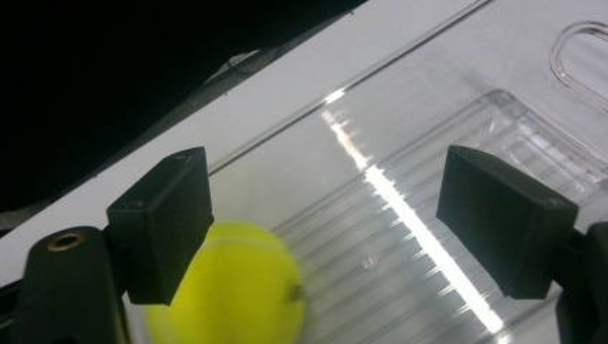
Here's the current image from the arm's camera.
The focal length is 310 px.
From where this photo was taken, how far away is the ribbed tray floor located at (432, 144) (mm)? It's roughly 186 millimetres from the lens.
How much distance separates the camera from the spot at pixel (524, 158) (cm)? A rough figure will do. The depth is 17 centimetres.
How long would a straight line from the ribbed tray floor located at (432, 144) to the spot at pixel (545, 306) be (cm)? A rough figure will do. Around 10 centimetres, point to point.
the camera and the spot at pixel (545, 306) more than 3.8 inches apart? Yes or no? yes
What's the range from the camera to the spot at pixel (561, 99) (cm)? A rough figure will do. Close to 17 centimetres.
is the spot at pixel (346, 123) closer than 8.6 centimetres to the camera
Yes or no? no
